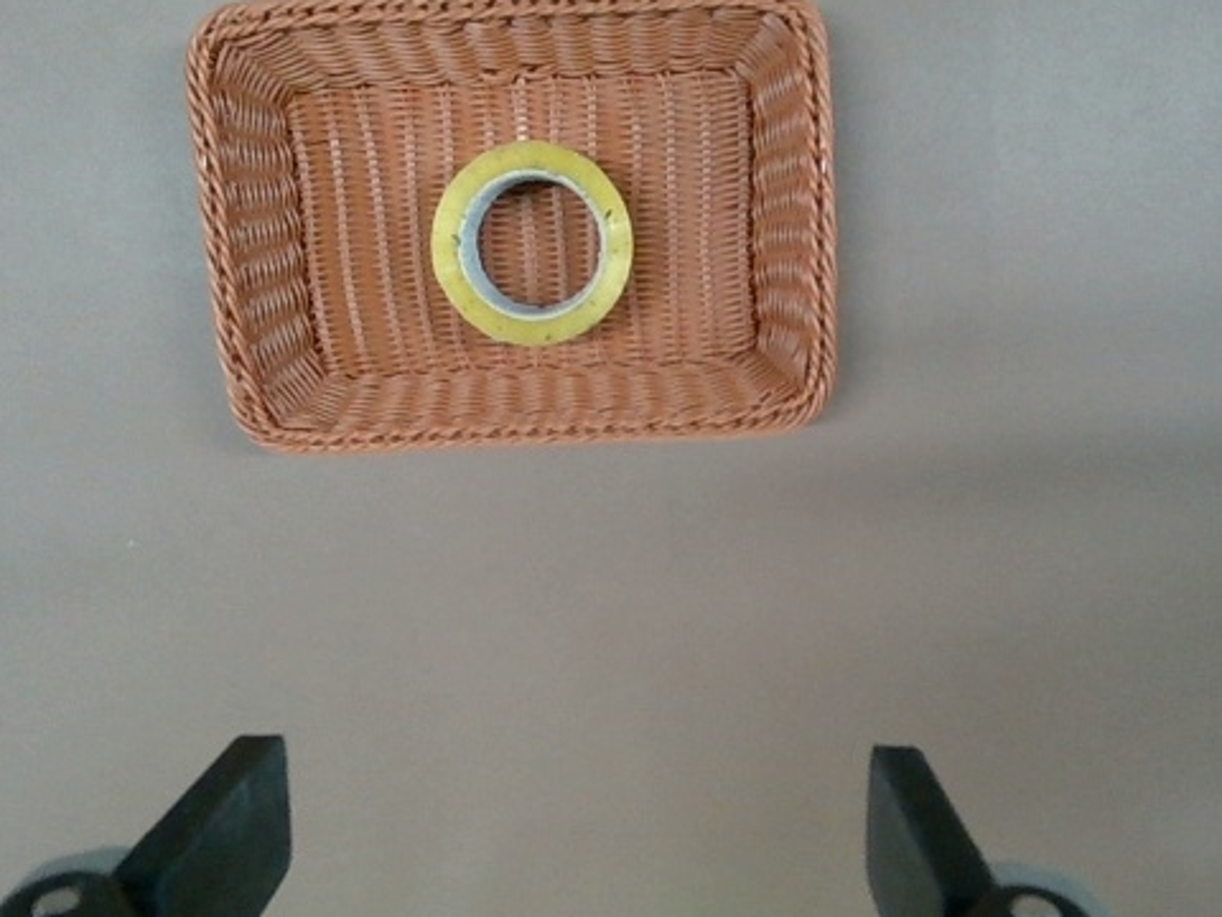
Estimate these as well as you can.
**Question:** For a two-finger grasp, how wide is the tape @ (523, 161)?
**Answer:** From the image, the width of the tape @ (523, 161) is estimated at 11.2 cm.

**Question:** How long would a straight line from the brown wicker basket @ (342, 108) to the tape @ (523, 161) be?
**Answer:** distance from the brown wicker basket @ (342, 108) to the tape @ (523, 161) is roughly 12.5 cm

